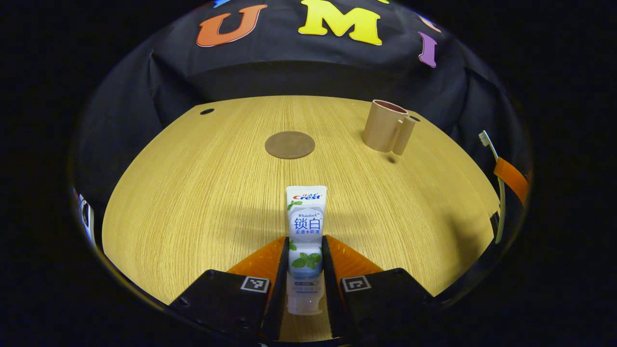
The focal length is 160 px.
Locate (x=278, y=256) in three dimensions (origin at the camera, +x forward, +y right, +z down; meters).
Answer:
(0.107, -0.022, 0.070)

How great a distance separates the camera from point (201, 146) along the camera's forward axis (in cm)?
27.4

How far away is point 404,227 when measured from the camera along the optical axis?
17.0cm

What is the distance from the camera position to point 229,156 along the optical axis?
0.253m

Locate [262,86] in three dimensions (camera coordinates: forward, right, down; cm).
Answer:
(47.4, -16.4, -39.6)

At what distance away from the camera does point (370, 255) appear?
0.146 m

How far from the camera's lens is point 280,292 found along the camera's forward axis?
6.2 cm

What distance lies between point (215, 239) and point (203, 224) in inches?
1.18

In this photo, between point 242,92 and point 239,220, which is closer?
point 239,220

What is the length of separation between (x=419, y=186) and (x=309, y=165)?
0.664 feet

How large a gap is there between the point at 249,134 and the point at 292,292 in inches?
12.93

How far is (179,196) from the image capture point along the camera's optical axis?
18.0cm

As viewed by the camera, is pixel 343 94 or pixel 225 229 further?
pixel 343 94

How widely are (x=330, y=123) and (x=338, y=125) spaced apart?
0.066ft

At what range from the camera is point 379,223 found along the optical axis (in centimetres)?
17.7

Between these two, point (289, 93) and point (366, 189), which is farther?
point (289, 93)

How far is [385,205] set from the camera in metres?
0.196

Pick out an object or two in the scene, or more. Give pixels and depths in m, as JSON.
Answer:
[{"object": "pale wood-grain table", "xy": [193, 193], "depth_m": 0.190}, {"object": "side handle", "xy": [404, 136], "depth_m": 0.220}, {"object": "white printed toothpaste tube", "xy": [305, 226], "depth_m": 0.129}, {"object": "flat round brown coaster", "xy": [289, 144], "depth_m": 0.284}]
